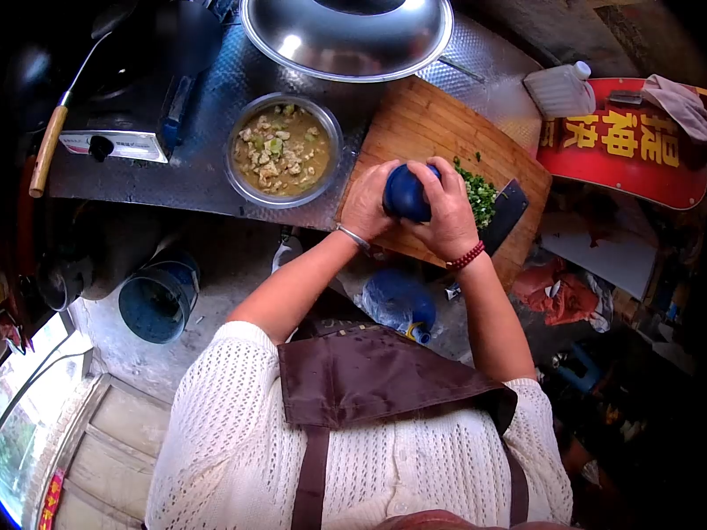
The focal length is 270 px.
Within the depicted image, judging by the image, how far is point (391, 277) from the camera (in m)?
1.12

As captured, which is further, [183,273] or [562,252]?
[562,252]

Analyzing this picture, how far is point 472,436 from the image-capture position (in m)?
0.19

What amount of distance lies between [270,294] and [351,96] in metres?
0.35

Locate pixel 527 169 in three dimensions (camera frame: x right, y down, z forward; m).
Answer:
(0.400, -0.220, 0.497)

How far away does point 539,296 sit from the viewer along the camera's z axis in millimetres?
1301

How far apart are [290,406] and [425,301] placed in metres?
0.93

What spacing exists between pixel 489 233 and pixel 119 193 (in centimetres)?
75.5

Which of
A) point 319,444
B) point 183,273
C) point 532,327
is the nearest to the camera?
point 319,444

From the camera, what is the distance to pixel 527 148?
50.0cm

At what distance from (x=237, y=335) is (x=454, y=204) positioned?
0.30 m

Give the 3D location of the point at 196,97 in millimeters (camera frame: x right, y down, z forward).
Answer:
(-271, -295, 345)

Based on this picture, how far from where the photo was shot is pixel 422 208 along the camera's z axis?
0.36 m

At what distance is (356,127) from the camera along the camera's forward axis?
1.406 ft

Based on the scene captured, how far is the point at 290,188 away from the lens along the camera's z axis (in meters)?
0.42

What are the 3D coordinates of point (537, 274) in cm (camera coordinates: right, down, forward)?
(105.0, 5.1, 127.7)

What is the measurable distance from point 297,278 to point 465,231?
0.23 meters

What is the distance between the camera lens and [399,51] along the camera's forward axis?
1.141 ft

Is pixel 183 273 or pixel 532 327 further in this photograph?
pixel 532 327

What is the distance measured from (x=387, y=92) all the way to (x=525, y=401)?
1.683 feet

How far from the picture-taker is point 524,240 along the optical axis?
552mm

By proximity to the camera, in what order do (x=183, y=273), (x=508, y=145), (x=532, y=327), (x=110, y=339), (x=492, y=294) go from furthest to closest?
(x=532, y=327) > (x=110, y=339) > (x=183, y=273) > (x=508, y=145) > (x=492, y=294)

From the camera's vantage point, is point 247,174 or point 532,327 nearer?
point 247,174
